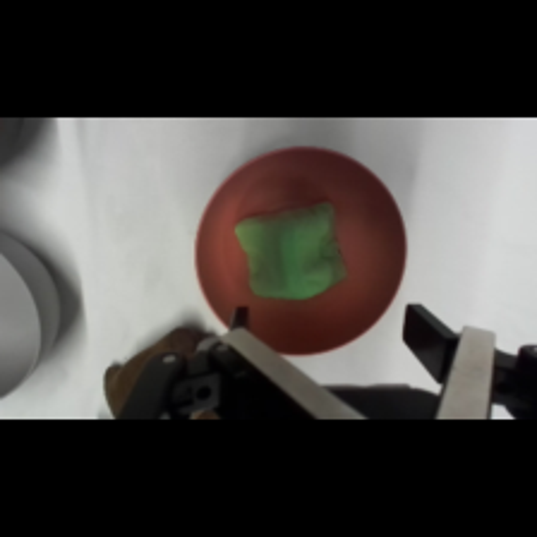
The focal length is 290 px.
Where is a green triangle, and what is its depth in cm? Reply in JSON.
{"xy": [288, 252], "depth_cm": 24.7}
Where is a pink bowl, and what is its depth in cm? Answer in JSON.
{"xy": [365, 197], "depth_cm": 24.2}
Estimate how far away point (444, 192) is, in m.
0.282
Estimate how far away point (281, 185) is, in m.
0.264
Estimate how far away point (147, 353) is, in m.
0.274
